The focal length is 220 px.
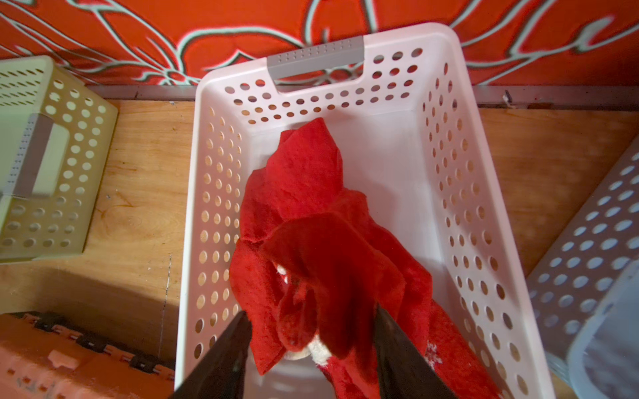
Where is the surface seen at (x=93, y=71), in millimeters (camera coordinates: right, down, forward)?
(-330, -172, 335)

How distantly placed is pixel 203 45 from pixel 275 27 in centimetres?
9.7

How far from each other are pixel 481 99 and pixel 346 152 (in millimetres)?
160

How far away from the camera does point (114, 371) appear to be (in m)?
0.195

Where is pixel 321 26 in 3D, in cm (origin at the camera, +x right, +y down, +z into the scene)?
(0.9, -15.2, 21.8)

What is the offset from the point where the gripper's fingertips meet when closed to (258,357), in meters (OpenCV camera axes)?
(-0.042, 0.066, 0.077)

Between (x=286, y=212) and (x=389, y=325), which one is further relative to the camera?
(x=286, y=212)

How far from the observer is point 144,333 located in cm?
24.4

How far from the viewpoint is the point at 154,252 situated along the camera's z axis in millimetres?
263

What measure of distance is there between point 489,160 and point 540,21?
146 millimetres

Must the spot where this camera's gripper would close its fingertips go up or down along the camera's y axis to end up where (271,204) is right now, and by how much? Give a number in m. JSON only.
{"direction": "up", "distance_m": 0.042}

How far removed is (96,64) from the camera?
0.320 metres

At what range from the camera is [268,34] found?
0.770ft

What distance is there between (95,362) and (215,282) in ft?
0.450

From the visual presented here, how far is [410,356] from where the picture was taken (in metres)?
0.069

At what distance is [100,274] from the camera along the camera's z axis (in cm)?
27.1

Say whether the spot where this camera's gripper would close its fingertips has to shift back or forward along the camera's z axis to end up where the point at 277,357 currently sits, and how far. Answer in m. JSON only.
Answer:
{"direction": "forward", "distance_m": 0.079}

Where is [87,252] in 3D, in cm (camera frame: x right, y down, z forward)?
(-28.2, 6.8, 28.0)

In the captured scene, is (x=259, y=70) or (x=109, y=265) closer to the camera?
(x=259, y=70)

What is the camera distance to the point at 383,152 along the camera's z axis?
0.235m

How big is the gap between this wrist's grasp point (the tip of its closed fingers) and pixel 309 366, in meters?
0.143

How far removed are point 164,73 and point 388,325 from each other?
0.391 meters

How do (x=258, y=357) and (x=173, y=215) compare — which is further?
(x=173, y=215)

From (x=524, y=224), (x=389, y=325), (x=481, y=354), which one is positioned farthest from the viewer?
(x=524, y=224)

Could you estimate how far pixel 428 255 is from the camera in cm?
20.6

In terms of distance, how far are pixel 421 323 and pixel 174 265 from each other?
253 millimetres

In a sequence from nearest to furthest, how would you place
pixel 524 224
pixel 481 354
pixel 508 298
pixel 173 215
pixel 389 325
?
pixel 389 325 → pixel 508 298 → pixel 481 354 → pixel 524 224 → pixel 173 215
